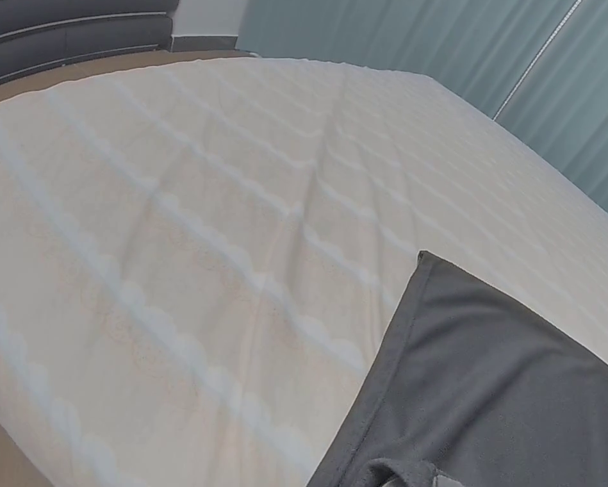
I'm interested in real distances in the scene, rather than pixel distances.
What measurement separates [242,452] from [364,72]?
35.15 inches

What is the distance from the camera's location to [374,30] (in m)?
1.57

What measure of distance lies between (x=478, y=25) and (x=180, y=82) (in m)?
1.42

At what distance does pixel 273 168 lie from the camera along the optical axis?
14.57 inches

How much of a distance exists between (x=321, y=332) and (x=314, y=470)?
97 millimetres

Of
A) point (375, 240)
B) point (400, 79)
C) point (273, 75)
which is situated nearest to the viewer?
point (375, 240)

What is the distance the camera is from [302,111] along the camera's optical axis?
0.51 meters

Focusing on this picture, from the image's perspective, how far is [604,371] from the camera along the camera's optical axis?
0.26m

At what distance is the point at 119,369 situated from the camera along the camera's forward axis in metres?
0.18

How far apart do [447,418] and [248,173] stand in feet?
0.95

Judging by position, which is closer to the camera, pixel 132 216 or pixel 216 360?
pixel 216 360

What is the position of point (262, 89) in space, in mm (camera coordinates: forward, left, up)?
(530, 74, 240)

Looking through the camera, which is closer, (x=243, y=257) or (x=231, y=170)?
(x=243, y=257)

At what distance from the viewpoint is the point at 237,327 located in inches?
8.66

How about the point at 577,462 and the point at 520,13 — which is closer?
the point at 577,462

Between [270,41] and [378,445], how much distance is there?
2.29 m

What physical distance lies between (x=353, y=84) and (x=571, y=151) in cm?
118.0

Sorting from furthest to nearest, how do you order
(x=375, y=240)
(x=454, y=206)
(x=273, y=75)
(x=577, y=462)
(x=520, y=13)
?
(x=520, y=13)
(x=273, y=75)
(x=454, y=206)
(x=375, y=240)
(x=577, y=462)

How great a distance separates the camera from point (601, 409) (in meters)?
0.22

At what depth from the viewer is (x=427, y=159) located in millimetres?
531

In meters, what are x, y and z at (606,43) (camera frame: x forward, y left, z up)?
(0.921, -1.128, 0.932)

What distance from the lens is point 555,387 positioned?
0.23m

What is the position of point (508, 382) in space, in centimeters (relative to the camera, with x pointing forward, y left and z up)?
(22.4, -16.7, -11.5)
